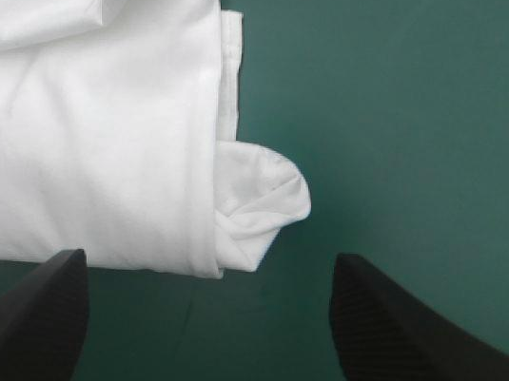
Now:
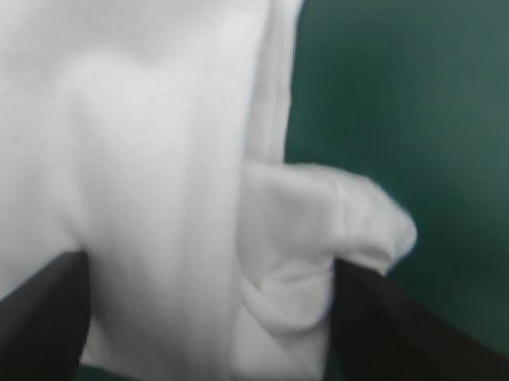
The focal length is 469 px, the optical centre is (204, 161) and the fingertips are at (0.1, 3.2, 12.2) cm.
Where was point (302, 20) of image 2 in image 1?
[241, 73]
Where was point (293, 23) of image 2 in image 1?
[236, 75]
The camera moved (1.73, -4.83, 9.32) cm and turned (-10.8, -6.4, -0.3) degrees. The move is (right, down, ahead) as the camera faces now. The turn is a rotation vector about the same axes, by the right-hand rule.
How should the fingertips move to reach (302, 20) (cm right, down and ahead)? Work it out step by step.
Match in image 1: (241, 73)
Lens distortion: small
Corrected for the turn = (241, 73) rotated by (10.8, 6.4, 0.3) degrees = (299, -25)
Disparity in y = -25 − 20 = -45 px
Pixels from centre = -25 − 161 = -186 px
Depth = (focal length × move down − pixels from centre × move ahead) / disparity = (469 × (-4.83) − (-186) × 9.32) / (-45) = (-2265.27 − (-1733.52)) / (-45) = -531.75 / (-45) = 11.8 cm
Right of the camera = (x − centre x) × depth / focal length = (302 − 204) × 11.8 / 469 = 2.5 cm
Down from the camera = (y − centre y) × depth / focal length = (20 − 161) × 11.8 / 469 = -3.5 cm
From the fingertips = (right, down, depth) − fingertips = (2.5, -3.5, 11.8) − (0.1, 3.2, 12.2) = (2.4, -6.7, -0.4) cm
Between the fingers? no
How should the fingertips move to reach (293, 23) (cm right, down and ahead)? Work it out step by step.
Match in image 1: (236, 75)
Lens distortion: small
Corrected for the turn = (236, 75) rotated by (10.8, 6.4, 0.3) degrees = (293, -23)
Disparity in y = -23 − 23 = -46 px
Pixels from centre = -23 − 161 = -184 px
Depth = (focal length × move down − pixels from centre × move ahead) / disparity = (469 × (-4.83) − (-184) × 9.32) / (-46) = (-2265.27 − (-1714.88)) / (-46) = -550.39 / (-46) = 12.0 cm
Right of the camera = (x − centre x) × depth / focal length = (293 − 204) × 12.0 / 469 = 2.3 cm
Down from the camera = (y − centre y) × depth / focal length = (23 − 161) × 12.0 / 469 = -3.5 cm
From the fingertips = (right, down, depth) − fingertips = (2.3, -3.5, 12.0) − (0.1, 3.2, 12.2) = (2.2, -6.7, -0.2) cm
Between the fingers? no
